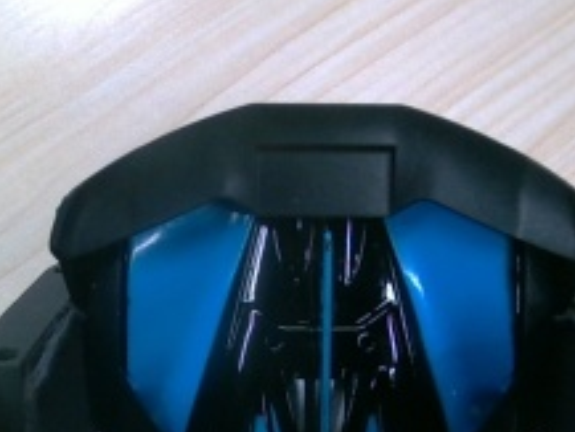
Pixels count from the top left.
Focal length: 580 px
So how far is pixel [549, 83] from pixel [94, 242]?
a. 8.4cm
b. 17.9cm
b
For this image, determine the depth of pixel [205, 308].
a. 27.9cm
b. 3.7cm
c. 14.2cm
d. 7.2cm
d
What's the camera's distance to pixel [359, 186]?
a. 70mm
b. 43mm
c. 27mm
a
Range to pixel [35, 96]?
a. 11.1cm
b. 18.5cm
b
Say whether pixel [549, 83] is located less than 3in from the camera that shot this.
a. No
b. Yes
a
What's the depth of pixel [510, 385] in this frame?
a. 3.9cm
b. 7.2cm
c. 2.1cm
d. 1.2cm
b
